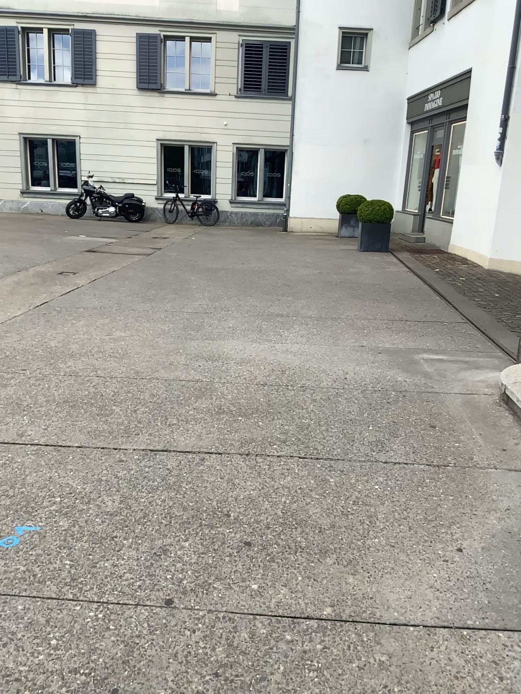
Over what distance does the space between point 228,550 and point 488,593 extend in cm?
96

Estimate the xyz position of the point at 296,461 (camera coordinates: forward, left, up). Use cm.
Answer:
(298, -19, -63)

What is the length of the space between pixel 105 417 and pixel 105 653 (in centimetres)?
181

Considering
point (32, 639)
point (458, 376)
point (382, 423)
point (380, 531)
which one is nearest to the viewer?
point (32, 639)

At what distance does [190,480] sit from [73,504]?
21.3 inches

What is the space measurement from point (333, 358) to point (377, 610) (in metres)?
2.81

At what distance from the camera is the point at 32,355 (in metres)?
4.47

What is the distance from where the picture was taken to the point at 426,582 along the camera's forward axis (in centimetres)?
209

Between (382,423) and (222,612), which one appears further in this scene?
(382,423)

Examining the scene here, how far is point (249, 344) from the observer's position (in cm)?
492

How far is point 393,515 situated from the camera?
2.50m

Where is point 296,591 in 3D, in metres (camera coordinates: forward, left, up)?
(2.04, -0.13, -0.89)

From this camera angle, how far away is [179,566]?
2.15m

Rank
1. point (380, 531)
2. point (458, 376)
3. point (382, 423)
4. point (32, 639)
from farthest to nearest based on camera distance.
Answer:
point (458, 376) > point (382, 423) > point (380, 531) > point (32, 639)

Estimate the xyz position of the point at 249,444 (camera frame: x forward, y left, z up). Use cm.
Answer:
(316, 5, -58)

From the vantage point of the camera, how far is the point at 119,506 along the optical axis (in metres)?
2.51

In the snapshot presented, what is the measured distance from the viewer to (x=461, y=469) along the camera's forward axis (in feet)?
9.61

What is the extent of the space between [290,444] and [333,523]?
0.78 metres

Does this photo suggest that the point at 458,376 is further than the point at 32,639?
Yes

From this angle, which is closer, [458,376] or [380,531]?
[380,531]

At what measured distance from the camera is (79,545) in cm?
225

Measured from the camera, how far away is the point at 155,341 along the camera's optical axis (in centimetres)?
488

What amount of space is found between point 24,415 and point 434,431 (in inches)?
95.5
